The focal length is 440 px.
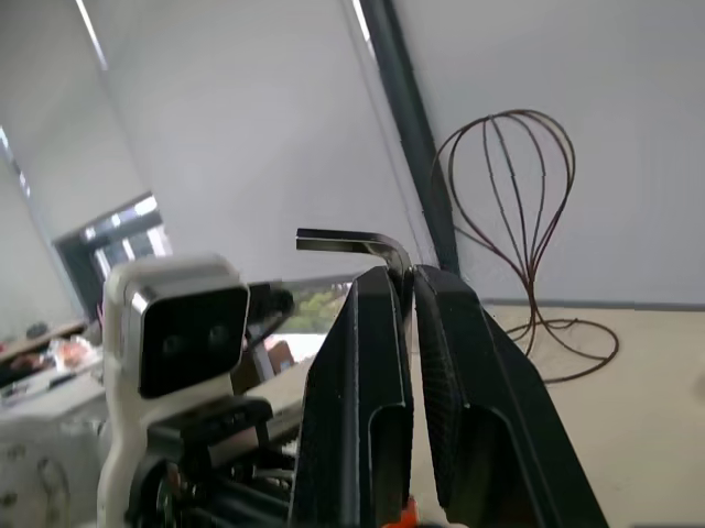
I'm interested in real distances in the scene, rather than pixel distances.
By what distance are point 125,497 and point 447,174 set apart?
71.3 centimetres

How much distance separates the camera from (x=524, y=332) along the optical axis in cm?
55.5

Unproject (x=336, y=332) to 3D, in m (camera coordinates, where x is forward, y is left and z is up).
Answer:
(0.076, 0.002, -0.012)

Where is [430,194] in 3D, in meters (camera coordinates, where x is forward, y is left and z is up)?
(0.821, -0.156, 0.128)

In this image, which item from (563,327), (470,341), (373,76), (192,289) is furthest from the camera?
(373,76)

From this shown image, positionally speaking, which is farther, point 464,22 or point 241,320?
point 464,22

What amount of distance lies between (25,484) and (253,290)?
13.0 cm

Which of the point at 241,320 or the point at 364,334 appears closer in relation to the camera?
the point at 364,334

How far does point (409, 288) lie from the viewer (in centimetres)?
9.5

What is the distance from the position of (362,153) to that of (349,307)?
0.83 meters

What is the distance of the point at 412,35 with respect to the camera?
72.8cm

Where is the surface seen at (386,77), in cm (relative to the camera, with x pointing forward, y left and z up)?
(77.1, -6.9, 32.8)

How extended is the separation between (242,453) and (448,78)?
27.26 inches

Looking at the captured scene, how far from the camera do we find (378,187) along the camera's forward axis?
894 mm

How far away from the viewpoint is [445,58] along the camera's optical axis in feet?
2.29

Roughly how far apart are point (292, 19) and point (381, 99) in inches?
10.40

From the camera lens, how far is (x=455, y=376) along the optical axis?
6.4 centimetres

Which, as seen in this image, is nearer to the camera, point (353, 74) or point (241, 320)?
point (241, 320)

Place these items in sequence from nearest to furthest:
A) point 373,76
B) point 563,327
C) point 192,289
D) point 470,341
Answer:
point 470,341 → point 192,289 → point 563,327 → point 373,76

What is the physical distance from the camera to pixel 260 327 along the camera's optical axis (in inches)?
7.51

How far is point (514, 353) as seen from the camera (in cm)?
6.9

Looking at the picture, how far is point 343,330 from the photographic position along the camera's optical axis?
75 millimetres
